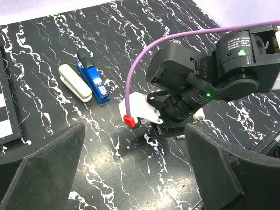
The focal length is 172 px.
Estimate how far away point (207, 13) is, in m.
0.76
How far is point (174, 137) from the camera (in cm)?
45.8
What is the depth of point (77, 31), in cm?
55.7
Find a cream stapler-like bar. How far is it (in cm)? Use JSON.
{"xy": [75, 83], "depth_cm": 42.1}
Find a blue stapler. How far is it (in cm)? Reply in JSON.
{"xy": [92, 80], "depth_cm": 43.6}
